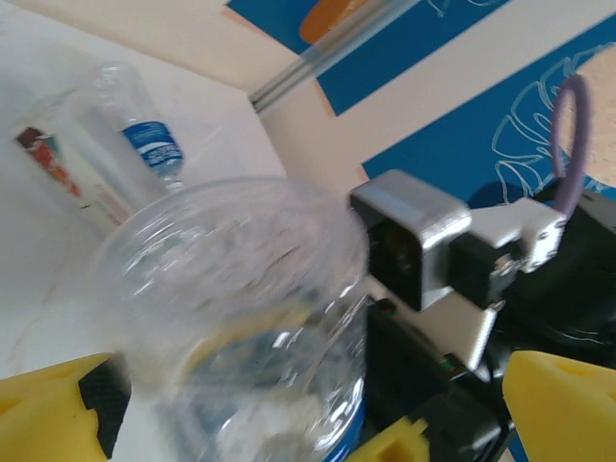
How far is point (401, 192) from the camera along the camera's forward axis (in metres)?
0.139

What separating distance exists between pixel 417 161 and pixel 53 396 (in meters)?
0.733

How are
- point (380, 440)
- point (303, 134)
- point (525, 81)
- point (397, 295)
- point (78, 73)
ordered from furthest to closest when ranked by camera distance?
point (303, 134) > point (525, 81) > point (78, 73) > point (397, 295) > point (380, 440)

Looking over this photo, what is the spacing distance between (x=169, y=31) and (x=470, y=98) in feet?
1.697

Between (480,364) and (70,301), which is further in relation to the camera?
(70,301)

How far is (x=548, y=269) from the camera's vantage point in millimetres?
173

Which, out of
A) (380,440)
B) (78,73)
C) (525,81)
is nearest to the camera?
(380,440)

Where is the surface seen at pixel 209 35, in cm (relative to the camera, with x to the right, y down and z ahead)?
(-15.3, -30.2, 58.1)

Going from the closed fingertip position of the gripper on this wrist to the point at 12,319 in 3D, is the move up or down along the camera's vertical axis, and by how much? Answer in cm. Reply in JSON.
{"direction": "down", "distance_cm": 2.7}

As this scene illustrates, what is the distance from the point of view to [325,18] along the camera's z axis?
68.7 centimetres

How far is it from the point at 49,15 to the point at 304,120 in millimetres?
486

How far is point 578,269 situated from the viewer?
16.6 cm

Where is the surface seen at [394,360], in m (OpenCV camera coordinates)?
(0.035, 0.054, 0.156)

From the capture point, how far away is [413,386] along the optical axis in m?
0.150

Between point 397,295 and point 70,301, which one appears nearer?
point 397,295

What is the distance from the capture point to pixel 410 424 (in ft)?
0.409

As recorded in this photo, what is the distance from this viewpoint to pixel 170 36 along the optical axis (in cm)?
54.2

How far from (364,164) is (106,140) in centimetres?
53.6

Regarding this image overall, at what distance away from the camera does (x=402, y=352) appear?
0.154m

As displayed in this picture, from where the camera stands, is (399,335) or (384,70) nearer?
(399,335)

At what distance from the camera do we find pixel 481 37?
2.190 feet

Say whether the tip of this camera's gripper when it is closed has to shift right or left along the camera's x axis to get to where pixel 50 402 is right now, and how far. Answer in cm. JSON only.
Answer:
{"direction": "left", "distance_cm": 4.9}

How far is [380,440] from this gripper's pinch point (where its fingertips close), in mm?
50

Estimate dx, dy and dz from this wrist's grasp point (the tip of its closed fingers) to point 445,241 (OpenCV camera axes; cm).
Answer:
(4.4, -3.1, 3.2)

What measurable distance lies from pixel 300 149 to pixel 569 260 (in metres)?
0.701

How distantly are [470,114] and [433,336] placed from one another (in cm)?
62.9

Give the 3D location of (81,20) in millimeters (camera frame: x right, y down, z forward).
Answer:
(-273, -252, 449)
